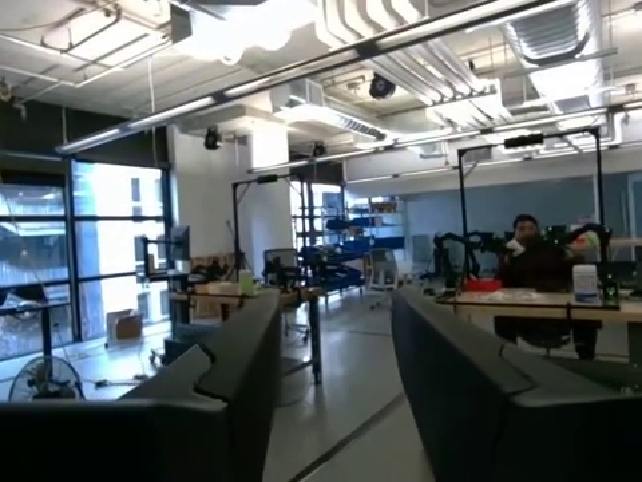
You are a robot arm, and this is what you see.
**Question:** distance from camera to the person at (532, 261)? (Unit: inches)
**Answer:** Estimated at 122.8 inches.

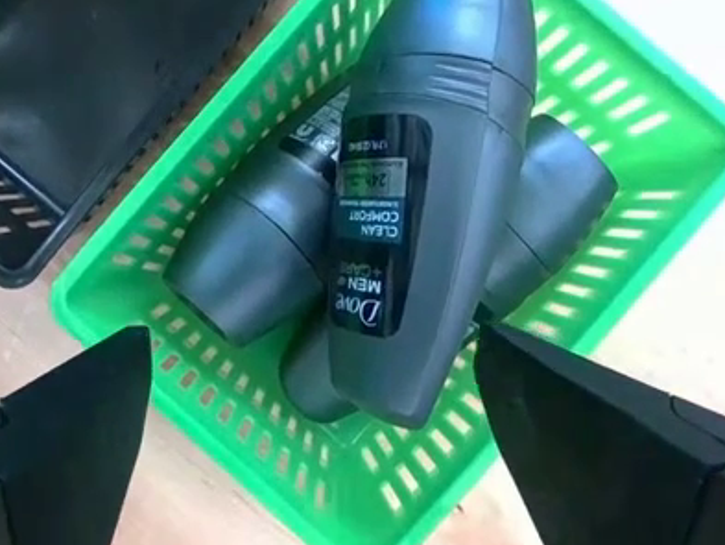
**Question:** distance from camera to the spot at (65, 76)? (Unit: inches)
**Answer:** Estimated at 7.6 inches.

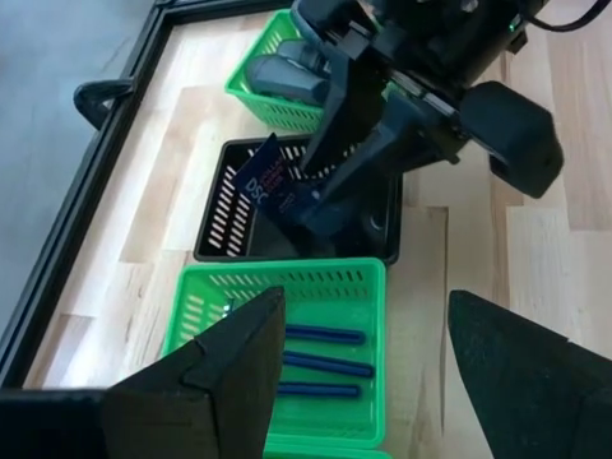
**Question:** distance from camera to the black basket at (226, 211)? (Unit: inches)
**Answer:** Estimated at 13.9 inches.

